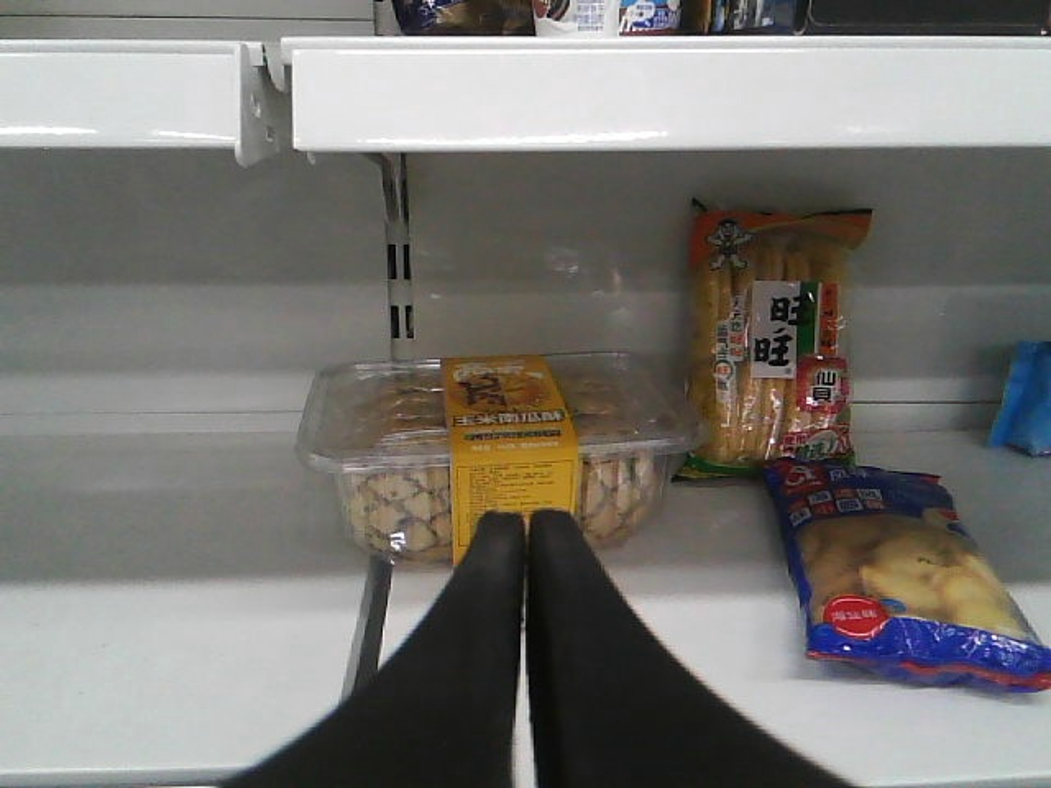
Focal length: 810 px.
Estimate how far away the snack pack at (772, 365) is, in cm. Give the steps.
Physical span: about 17.8 cm
Edges: (768, 458), (781, 214)
Span in pixels = sqrt((781 - 768)^2 + (458 - 214)^2) = 244 px
Depth = focal length * physical span / span in pixels = 810 * 17.8 / 244 = 59.1 cm
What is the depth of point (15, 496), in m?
0.577
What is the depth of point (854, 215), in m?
0.594
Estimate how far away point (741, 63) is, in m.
0.231
